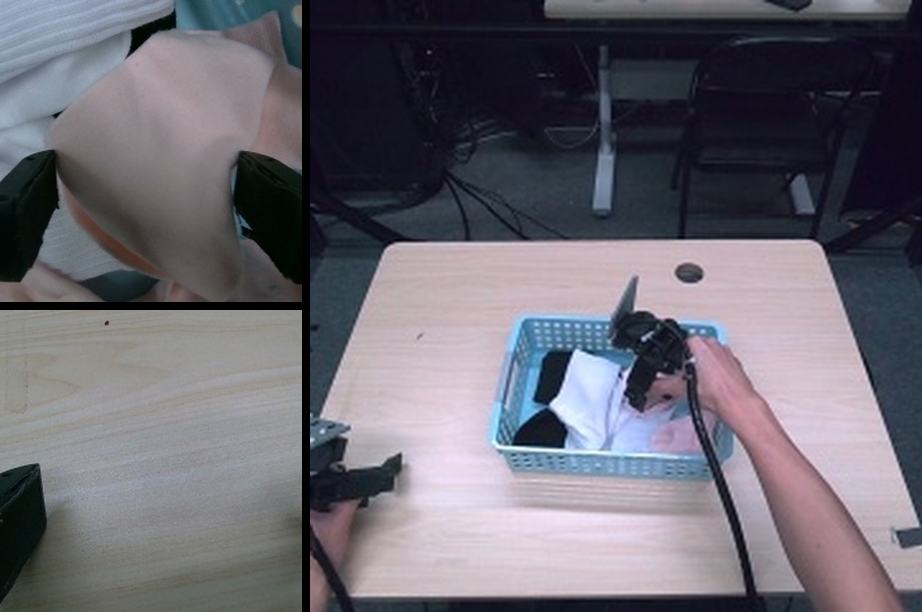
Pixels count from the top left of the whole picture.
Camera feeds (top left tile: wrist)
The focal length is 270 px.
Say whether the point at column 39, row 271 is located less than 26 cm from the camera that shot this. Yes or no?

yes

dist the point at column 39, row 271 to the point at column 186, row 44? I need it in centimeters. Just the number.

10.3

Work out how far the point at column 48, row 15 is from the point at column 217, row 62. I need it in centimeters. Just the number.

5.5

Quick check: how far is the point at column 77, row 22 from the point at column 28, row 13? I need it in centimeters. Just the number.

1.5

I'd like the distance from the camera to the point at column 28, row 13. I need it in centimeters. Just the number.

8.0

